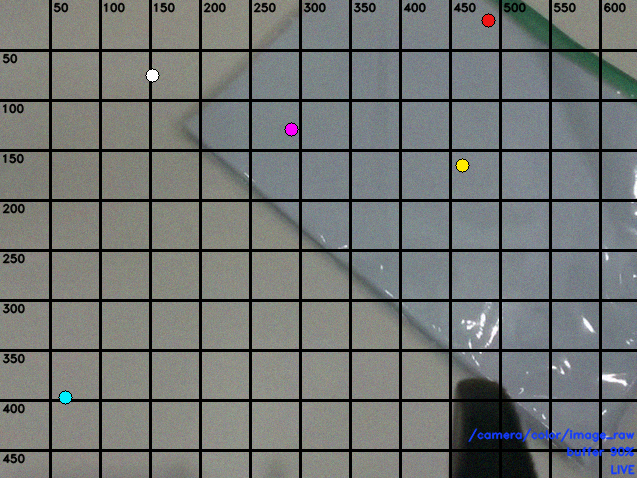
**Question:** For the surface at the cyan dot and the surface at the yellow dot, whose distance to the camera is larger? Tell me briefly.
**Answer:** Looks like the surface at the yellow dot.

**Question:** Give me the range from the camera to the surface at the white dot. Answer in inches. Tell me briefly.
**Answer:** 18.3 inches from the camera.

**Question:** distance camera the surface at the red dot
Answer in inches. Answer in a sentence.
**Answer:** I'd estimate 20.1 inches.

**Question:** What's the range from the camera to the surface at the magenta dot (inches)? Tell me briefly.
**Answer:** Somewhere near 18.4 inches.

